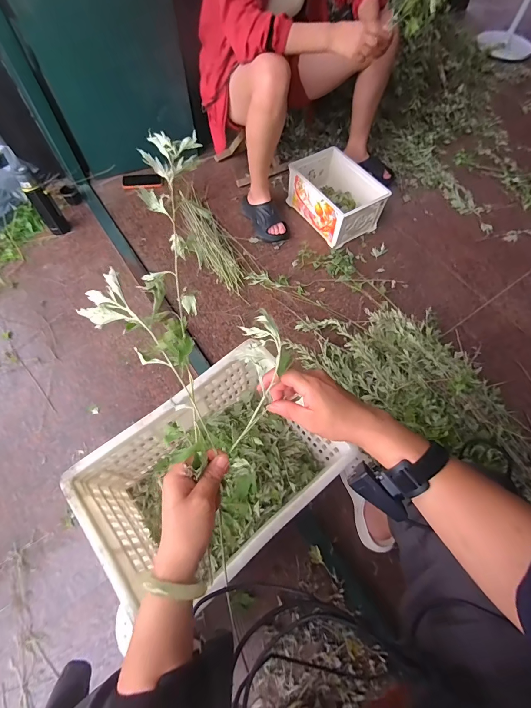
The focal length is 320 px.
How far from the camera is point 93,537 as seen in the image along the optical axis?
1.725ft

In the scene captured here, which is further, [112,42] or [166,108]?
[166,108]

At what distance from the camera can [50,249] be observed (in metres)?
1.229

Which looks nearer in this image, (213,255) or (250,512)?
(250,512)

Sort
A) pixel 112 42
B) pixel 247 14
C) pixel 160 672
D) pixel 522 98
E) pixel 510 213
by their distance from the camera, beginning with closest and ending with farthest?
pixel 160 672 < pixel 247 14 < pixel 112 42 < pixel 510 213 < pixel 522 98

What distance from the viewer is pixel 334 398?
1.159 ft

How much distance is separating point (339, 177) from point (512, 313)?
81.2 cm

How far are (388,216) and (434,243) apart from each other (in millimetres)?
211

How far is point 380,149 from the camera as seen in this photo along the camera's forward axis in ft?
4.816

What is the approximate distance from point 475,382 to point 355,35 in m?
0.924

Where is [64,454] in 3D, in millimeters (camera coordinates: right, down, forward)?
(-567, 283, 904)

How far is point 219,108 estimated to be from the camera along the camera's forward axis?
3.533 feet

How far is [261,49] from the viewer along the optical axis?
812 mm

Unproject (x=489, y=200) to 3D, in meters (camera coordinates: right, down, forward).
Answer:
(0.908, -0.626, 1.301)

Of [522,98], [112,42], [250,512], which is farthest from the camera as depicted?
[522,98]

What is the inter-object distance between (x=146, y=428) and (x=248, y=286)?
0.665 metres

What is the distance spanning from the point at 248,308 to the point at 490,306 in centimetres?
82.6

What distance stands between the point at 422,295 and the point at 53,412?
1.254 m

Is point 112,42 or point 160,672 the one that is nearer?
point 160,672

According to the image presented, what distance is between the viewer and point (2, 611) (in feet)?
2.438

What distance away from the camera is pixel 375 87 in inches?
44.54

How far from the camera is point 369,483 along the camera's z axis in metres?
0.365

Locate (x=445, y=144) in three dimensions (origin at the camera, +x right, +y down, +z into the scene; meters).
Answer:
(0.819, -0.953, 1.455)
